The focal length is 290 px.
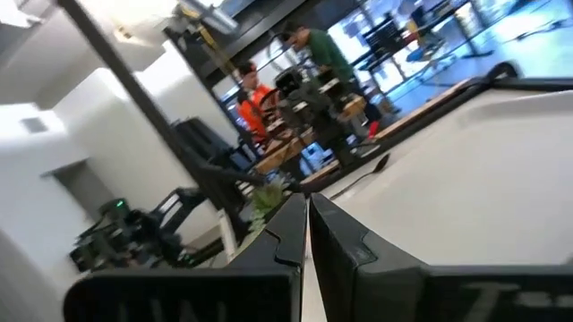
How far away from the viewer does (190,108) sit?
3.711 m

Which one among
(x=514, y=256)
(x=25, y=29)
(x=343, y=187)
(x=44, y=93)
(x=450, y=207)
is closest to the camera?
(x=514, y=256)

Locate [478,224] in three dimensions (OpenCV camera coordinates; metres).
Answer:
(0.218, 0.075, 0.326)

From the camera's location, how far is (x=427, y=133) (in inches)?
24.07

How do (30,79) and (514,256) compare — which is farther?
(30,79)

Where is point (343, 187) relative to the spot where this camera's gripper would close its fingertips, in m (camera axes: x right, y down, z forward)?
(0.125, 0.049, 0.571)

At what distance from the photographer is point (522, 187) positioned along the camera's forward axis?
334 millimetres

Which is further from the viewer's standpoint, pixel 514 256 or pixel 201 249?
pixel 201 249

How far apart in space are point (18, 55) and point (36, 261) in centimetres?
192.9

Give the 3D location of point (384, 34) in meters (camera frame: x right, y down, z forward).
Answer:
(1.373, -1.713, 4.005)

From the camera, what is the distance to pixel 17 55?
2.624 m

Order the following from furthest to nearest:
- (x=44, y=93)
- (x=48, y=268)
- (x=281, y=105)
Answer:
(x=44, y=93) > (x=48, y=268) > (x=281, y=105)

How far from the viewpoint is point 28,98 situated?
325.1 cm

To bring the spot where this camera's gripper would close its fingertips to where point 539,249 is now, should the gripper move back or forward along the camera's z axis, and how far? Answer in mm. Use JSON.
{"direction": "forward", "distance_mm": 151}

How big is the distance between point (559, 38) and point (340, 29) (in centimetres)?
229.9

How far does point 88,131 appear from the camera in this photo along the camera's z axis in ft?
12.062

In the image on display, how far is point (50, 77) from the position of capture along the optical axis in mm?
3142

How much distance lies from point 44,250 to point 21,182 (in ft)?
2.526

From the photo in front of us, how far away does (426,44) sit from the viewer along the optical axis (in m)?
4.039

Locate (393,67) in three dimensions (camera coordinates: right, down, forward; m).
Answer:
(1.516, -1.272, 4.063)

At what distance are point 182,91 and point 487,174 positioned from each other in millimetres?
3748

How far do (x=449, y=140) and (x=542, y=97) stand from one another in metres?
0.144

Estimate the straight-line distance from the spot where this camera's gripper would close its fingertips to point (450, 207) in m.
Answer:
0.340

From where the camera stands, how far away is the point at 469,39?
409.2cm

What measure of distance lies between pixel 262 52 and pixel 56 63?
2.250m

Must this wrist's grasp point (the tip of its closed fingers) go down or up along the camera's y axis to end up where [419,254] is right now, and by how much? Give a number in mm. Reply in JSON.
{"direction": "down", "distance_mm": 95}

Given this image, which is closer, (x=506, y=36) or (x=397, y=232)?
(x=397, y=232)
